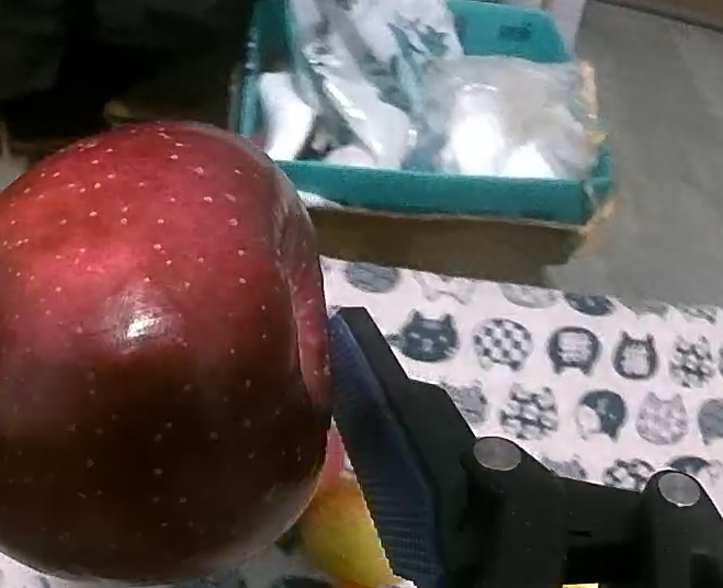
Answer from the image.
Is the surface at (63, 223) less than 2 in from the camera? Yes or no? No
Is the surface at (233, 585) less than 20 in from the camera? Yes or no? Yes
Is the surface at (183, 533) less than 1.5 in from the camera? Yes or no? No
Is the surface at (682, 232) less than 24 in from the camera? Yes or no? No
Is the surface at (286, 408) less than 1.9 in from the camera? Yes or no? No
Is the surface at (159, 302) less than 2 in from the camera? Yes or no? No
